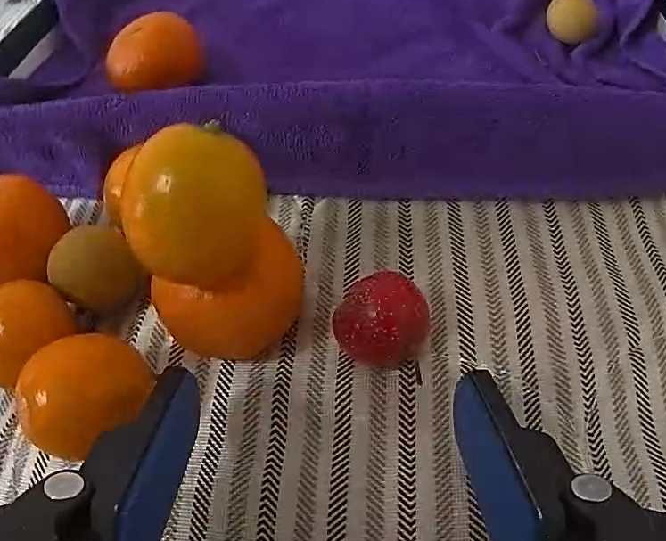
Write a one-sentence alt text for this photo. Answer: A gripper reaches over a striped cloth scattered with round fruit, with a purple towel behind.
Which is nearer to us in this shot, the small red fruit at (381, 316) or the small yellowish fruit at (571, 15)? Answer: The small red fruit.
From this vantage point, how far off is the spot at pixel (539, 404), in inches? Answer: About 5.1 inches.
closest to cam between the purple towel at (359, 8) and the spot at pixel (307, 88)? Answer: The spot at pixel (307, 88).
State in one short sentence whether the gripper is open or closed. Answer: The gripper is open.
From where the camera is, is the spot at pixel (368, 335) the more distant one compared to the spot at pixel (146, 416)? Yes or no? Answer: Yes.
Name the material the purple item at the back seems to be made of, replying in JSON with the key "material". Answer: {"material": "terry cloth fabric"}
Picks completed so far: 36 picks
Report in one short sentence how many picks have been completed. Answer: So far, 36 picks have been completed.
